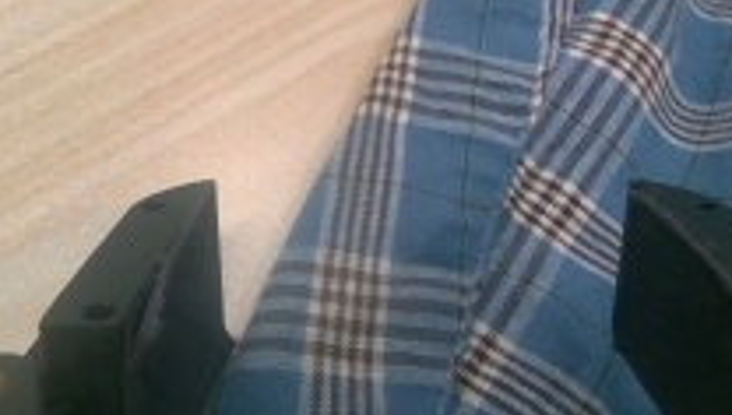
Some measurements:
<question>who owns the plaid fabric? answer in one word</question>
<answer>unknown</answer>
<question>nearer the camera? the point at (x=367, y=89) or the point at (x=431, y=251)
Tell me briefly.</question>
<answer>It looks like the point at (x=431, y=251) is nearer.</answer>
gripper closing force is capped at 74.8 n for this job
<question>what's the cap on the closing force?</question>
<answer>the closing force is capped at 74.8 n.</answer>
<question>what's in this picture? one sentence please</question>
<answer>a blue plaid piece of fabric lies on a light wood-grain surface, with two dark gripper fingers at the left and right edges.</answer>
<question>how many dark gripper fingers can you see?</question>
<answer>there are two dark gripper fingers.</answer>
<question>How far away from the viewer does the shirt seen at (x=691, y=121) sit? Tell me briefly.</question>
<answer>Estimated at 15.2 cm.</answer>
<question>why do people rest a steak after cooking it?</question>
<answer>resting lets the juices settle so less runs out when you cut it.</answer>
<question>At what distance from the camera does the point at (x=205, y=135) appear? Tell me briefly.</question>
<answer>About 12.4 cm.</answer>
